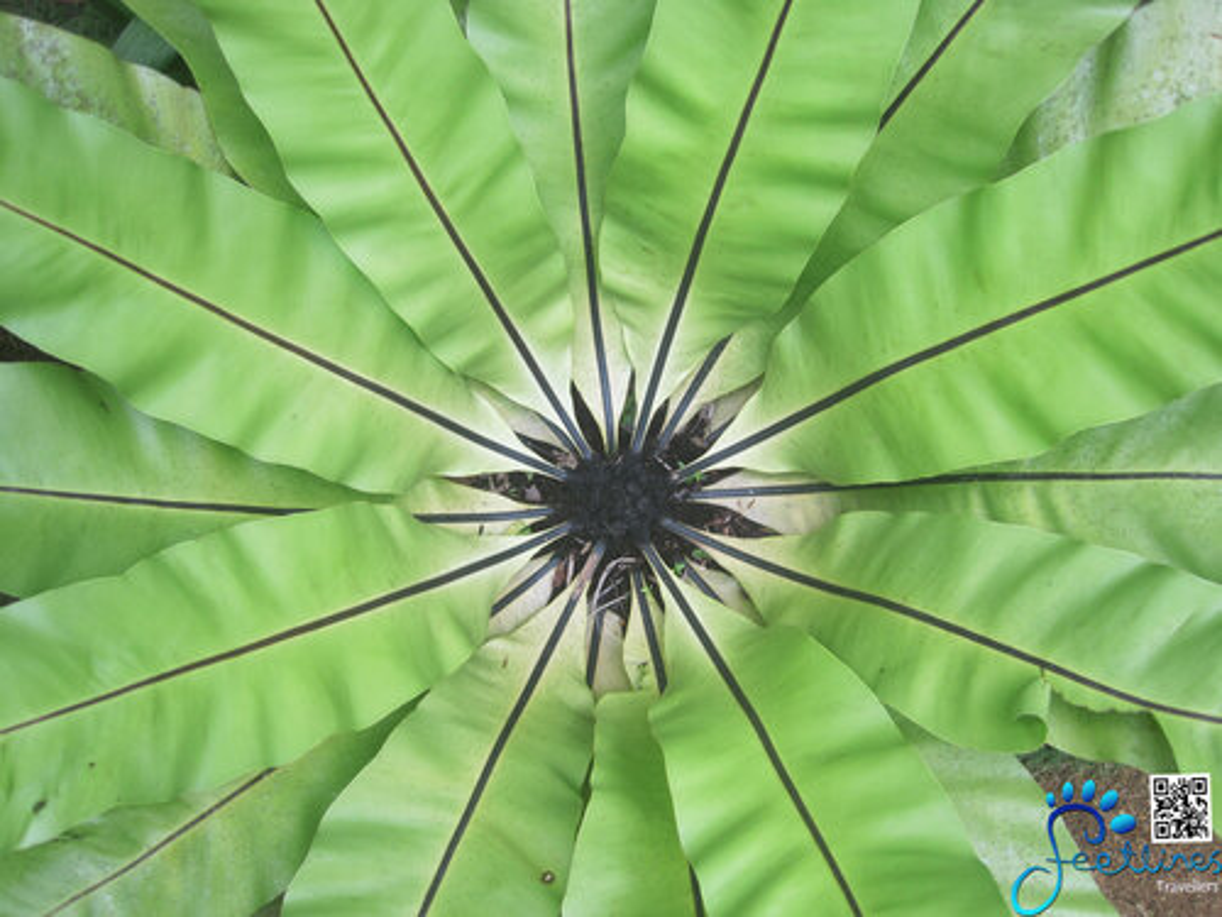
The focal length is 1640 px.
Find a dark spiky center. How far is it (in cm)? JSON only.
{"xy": [617, 500], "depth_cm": 109.8}
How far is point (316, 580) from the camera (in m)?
0.961
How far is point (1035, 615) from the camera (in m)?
0.943
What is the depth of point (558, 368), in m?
1.091
